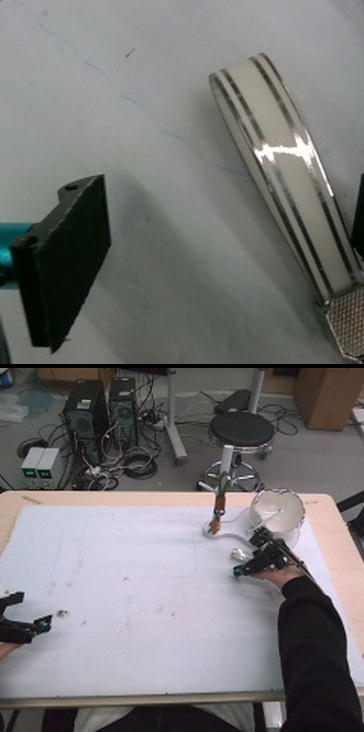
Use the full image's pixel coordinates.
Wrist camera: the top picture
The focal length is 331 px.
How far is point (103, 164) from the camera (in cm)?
11.1
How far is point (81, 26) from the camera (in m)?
0.12
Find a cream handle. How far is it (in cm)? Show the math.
Pixel: (285, 182)
Edge pixels: (279, 228), (334, 200)
Size in pixels = √((334 - 279)² + (228 - 200)²) = 62 px
True size ≈ 1.7 cm
Depth = focal length · true size / size in pixels = 331 · 1.7 / 62 = 9.1 cm
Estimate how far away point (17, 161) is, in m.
0.11
